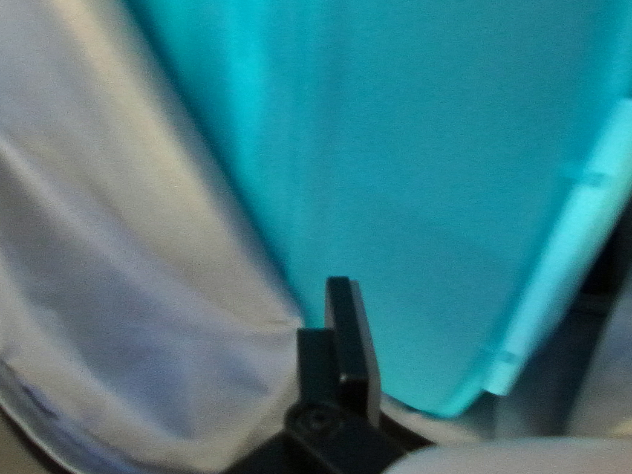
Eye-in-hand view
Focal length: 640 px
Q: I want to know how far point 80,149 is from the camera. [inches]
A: 9.2
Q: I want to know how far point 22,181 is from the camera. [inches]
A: 9.6
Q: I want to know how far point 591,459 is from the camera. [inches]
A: 3.1
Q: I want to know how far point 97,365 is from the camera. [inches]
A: 9.6
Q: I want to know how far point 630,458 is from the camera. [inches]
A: 3.1
